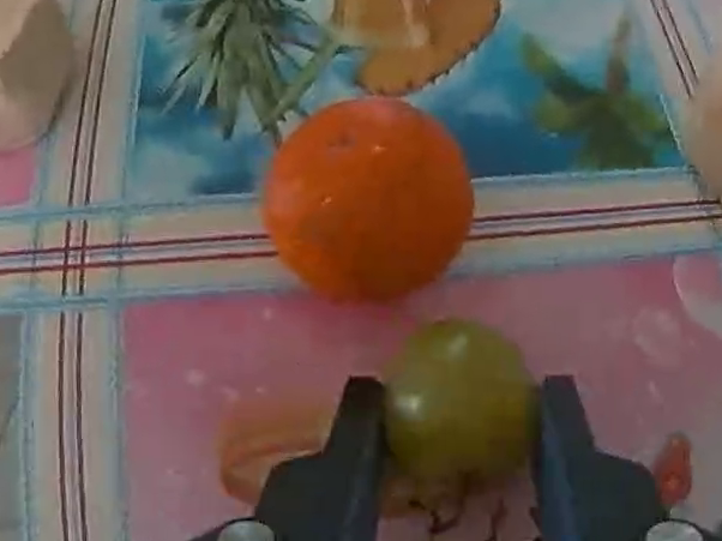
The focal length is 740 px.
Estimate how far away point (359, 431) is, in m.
0.10
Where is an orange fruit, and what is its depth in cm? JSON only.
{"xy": [368, 192], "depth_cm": 11.8}
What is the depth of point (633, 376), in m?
0.14
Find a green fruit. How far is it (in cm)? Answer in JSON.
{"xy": [462, 398], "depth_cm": 11.0}
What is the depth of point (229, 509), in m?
0.12
